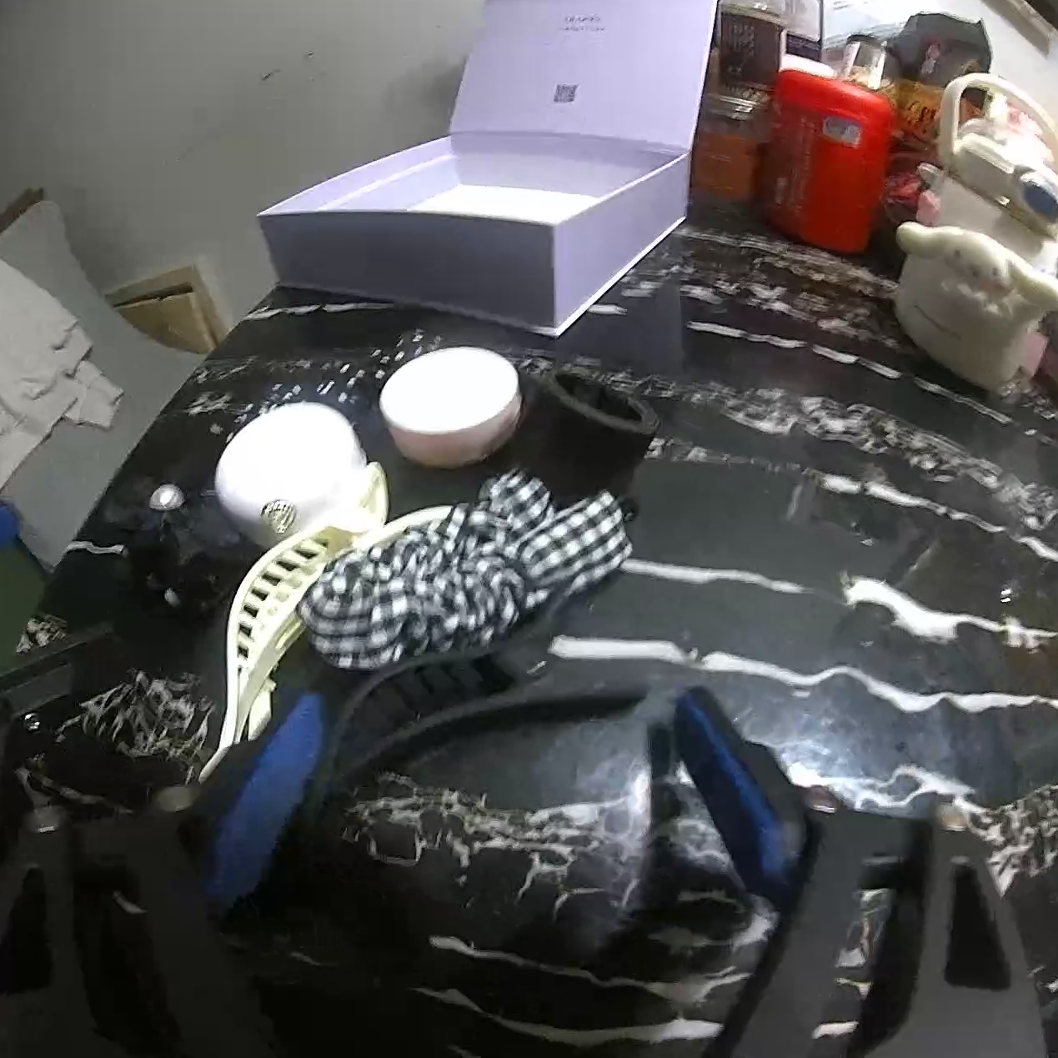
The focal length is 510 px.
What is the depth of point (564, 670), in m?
0.138
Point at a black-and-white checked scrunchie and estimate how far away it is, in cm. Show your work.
Pixel: (456, 581)
Edge pixels: (316, 649), (614, 498)
Size in the image = sqrt((614 - 316)^2 + (649 - 498)^2) = 334 px
Actual size: about 9.1 cm
Depth = focal length * actual size / size in the image = 510 * 9.1 / 334 = 13.9 cm
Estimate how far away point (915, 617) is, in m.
0.132
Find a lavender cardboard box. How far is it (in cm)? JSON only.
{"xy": [558, 175], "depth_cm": 34.8}
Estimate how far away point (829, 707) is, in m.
0.121
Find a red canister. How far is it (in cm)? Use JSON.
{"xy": [826, 171], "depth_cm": 24.4}
